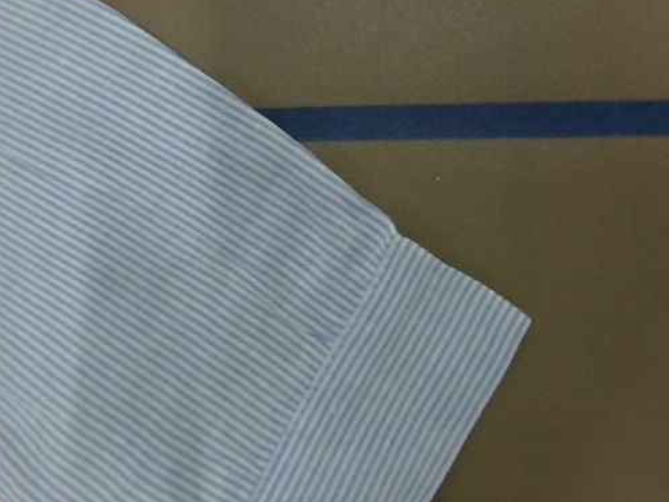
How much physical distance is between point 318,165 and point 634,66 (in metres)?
0.092

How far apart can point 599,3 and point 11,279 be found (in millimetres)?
187

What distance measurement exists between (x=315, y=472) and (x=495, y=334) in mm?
63

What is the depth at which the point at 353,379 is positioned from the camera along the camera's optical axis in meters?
0.177

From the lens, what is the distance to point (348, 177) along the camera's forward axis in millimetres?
177

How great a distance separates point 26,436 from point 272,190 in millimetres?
101

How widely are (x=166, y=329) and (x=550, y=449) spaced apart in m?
0.112

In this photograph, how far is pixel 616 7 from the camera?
17.4 centimetres

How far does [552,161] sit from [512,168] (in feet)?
0.036

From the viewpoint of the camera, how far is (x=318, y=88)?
178 millimetres

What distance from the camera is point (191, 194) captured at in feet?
0.591

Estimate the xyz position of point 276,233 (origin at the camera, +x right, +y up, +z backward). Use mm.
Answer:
(-17, 5, -178)

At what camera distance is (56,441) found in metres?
0.178

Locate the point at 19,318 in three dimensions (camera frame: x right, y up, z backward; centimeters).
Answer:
(-9.3, -2.0, -18.2)

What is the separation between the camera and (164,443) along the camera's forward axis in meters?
0.176

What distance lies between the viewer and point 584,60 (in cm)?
17.4

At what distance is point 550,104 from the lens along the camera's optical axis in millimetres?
175

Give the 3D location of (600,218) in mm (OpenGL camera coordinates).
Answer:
(73, 9, -174)
